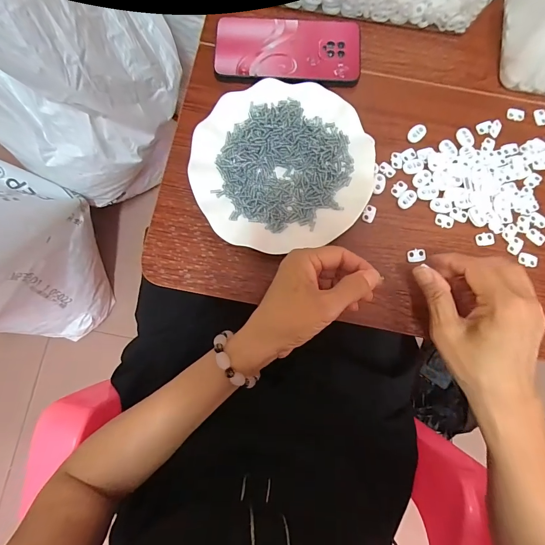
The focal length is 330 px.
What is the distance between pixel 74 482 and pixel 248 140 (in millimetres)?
352

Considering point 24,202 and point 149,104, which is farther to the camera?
point 149,104

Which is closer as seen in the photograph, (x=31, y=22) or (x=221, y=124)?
(x=221, y=124)

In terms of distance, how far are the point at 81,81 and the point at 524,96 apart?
612 mm

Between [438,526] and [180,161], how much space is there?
50.1cm

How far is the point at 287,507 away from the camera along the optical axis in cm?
40.4

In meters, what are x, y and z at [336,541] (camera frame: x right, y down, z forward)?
(0.079, 0.329, 0.400)

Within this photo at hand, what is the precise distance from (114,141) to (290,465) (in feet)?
2.11

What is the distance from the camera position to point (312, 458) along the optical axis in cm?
43.4

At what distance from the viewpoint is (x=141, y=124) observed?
2.086ft

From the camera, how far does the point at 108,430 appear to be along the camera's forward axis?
294 millimetres

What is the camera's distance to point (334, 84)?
373mm

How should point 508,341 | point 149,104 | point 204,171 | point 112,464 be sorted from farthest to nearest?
point 149,104 > point 204,171 > point 112,464 > point 508,341

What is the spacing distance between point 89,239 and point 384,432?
69.5cm

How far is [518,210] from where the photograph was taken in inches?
13.86

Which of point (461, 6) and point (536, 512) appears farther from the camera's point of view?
point (461, 6)

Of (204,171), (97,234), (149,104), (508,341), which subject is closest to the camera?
(508,341)

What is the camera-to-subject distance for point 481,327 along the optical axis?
0.25 m

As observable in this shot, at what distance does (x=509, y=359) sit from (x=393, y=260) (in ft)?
0.45

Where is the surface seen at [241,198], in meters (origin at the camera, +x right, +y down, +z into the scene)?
(-0.032, -0.077, 0.341)

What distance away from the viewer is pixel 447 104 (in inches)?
14.67

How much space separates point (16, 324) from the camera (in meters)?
0.71

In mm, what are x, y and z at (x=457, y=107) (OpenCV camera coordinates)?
(210, -187, 372)
